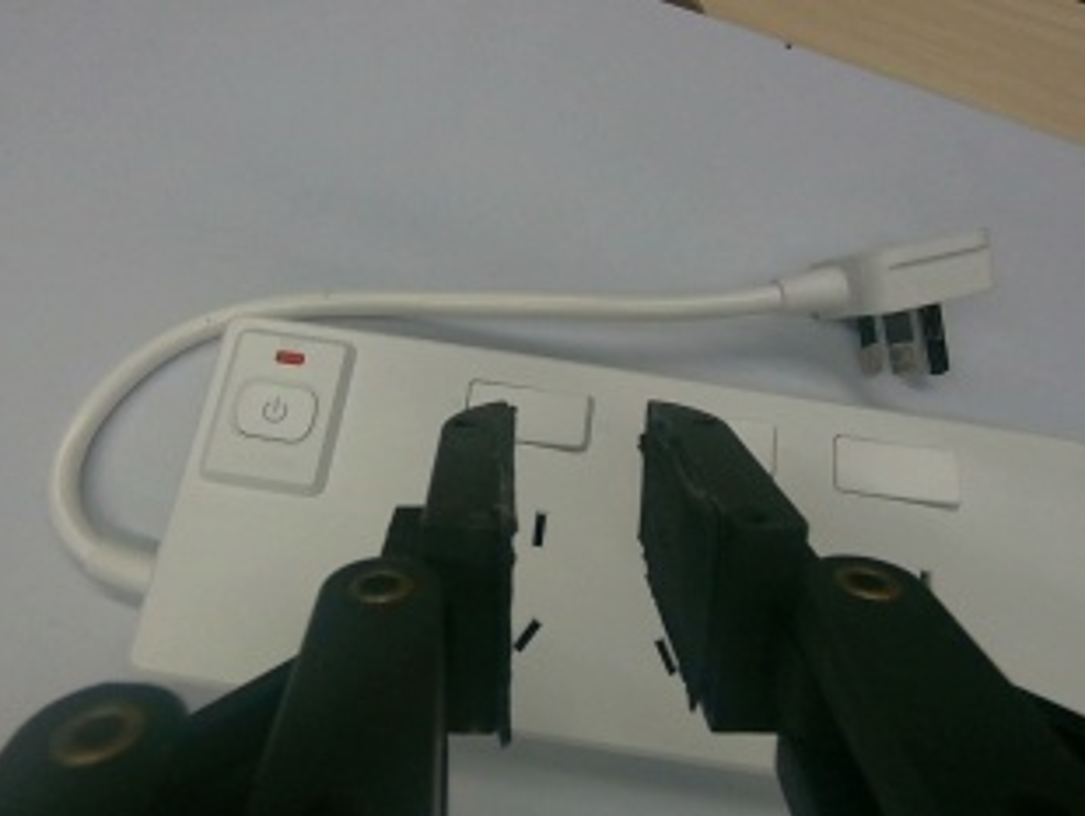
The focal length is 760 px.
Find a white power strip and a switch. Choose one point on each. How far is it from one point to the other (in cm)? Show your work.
White power strip: at (957, 499), depth ~ 17.5 cm
Switch: at (890, 471), depth ~ 17.8 cm
Gap across the image ~ 1.5 cm
Depth gap = 17.8 - 17.5 = 0.3 cm
Total distance = sqrt(gap across the image**2 + depth gap**2) = sqrt(1.5**2 + 0.3**2) = 1.5 cm
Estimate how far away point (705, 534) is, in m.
0.083
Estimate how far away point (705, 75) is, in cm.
25.0
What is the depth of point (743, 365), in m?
0.214
